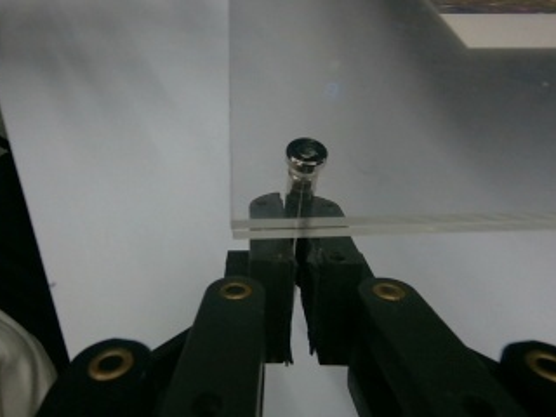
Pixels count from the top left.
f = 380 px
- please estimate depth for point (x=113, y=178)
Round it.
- 0.18 meters.
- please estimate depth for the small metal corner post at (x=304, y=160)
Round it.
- 0.08 meters.
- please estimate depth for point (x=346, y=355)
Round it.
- 0.08 meters.
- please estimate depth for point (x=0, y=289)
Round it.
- 0.24 meters.
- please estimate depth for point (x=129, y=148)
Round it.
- 0.19 meters.
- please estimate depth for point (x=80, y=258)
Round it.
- 0.16 meters.
